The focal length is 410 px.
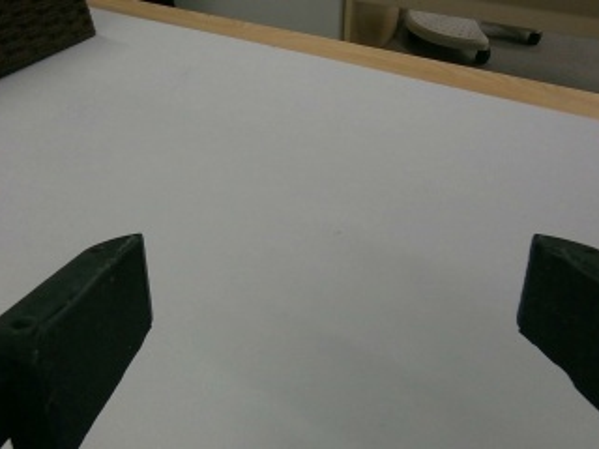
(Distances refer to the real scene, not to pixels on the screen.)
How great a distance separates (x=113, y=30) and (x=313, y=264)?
44.4 cm

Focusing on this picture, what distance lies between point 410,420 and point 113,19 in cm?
58.1

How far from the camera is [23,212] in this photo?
0.28 m

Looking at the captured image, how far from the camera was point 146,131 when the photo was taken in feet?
1.12

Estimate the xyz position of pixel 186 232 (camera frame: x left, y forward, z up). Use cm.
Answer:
(7.2, 26.0, -0.5)

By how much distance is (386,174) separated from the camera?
0.969 feet

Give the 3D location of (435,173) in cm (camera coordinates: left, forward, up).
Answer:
(-9.8, 29.5, 3.7)

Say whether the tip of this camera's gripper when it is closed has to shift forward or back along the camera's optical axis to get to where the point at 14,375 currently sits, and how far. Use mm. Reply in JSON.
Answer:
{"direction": "back", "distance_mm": 56}

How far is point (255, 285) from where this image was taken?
0.23 metres

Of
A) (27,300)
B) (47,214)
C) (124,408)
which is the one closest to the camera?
(27,300)

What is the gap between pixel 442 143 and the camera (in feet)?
1.05

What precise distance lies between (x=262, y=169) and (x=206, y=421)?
7.06 inches

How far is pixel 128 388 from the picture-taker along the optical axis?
0.19 metres

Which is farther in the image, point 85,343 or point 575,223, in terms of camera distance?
point 575,223

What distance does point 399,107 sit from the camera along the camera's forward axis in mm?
358

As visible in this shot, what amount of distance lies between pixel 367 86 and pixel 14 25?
364mm

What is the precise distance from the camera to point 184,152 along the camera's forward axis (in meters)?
0.32

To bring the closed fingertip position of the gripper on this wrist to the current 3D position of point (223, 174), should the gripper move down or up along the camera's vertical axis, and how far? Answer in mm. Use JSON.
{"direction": "up", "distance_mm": 43}

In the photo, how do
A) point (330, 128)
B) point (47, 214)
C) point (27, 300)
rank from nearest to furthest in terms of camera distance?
point (27, 300) < point (47, 214) < point (330, 128)

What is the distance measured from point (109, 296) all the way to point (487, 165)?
291 mm

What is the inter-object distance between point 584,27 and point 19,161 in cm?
136.7

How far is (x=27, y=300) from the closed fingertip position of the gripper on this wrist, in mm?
71

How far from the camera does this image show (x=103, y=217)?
0.27 m

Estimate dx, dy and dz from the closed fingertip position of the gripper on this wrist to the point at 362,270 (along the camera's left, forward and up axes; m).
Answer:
(-0.028, 0.124, -0.020)

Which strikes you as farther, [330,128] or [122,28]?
[122,28]

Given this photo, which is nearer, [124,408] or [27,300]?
[27,300]

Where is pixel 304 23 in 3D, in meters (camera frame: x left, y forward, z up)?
(-0.017, 1.488, 0.739)
